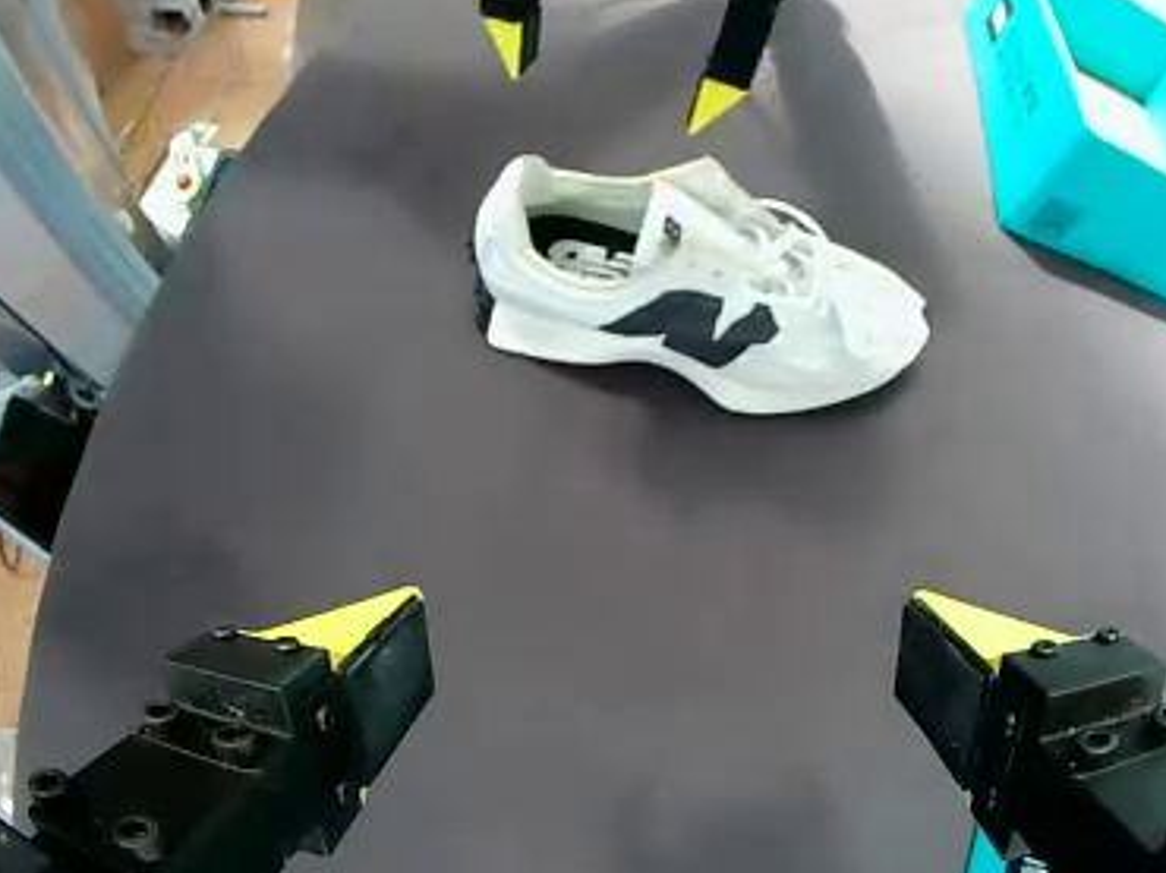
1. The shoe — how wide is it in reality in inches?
4.7
